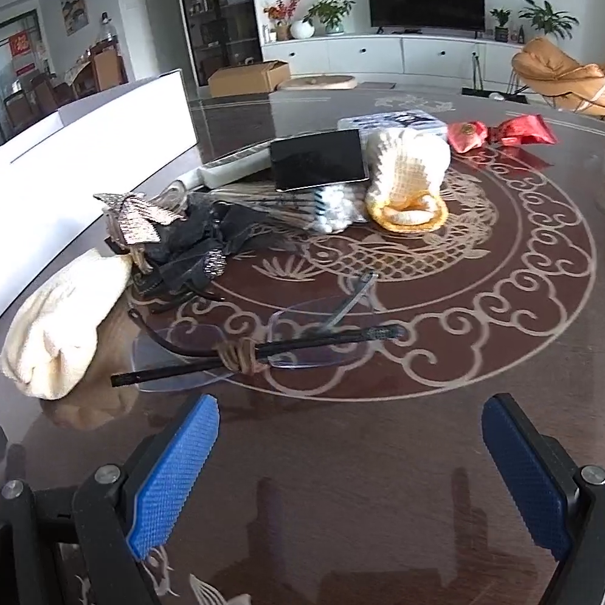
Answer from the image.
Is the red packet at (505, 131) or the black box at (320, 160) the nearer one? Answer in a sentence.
The nearer one is the black box.
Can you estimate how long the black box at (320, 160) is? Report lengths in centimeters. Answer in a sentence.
My estimate is 5.8 centimeters.
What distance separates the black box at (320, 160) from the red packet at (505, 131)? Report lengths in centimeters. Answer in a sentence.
The distance is about 21.7 centimeters.
